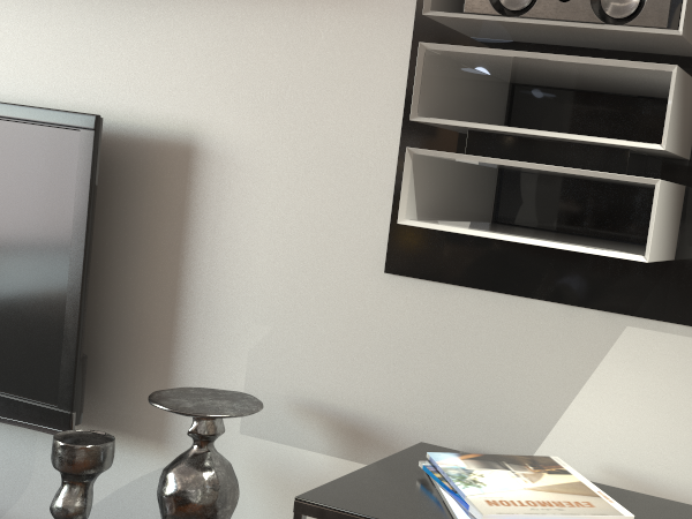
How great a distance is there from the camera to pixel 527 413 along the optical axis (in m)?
1.92

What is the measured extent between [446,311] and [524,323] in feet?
0.54

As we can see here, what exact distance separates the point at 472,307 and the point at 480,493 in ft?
1.59

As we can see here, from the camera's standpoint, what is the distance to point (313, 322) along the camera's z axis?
2.15 metres

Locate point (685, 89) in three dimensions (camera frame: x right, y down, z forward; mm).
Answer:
(559, -284, 1628)

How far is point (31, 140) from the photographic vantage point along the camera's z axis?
232 centimetres

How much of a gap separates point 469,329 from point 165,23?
956 millimetres

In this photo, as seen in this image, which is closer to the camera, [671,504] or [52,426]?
[671,504]

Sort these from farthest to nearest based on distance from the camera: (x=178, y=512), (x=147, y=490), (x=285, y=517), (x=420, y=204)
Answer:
1. (x=147, y=490)
2. (x=285, y=517)
3. (x=178, y=512)
4. (x=420, y=204)

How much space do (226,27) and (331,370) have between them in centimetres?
76

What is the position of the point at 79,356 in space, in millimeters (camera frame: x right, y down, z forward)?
(-558, 210, 2277)

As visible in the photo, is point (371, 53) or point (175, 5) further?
point (175, 5)

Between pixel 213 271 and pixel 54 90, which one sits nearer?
pixel 213 271

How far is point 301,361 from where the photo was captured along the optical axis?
2168 millimetres

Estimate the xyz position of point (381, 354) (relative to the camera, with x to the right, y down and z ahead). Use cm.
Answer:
(7, 19, 207)

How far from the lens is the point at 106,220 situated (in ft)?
7.91

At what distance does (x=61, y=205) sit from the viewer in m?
2.29

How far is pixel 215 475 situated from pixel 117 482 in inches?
19.8

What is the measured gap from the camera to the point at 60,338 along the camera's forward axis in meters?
2.30

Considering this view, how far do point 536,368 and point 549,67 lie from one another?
0.57 m

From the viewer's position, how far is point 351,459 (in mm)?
2114

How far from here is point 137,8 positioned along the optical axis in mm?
2351

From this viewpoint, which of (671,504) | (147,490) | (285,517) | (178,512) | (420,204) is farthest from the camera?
(147,490)
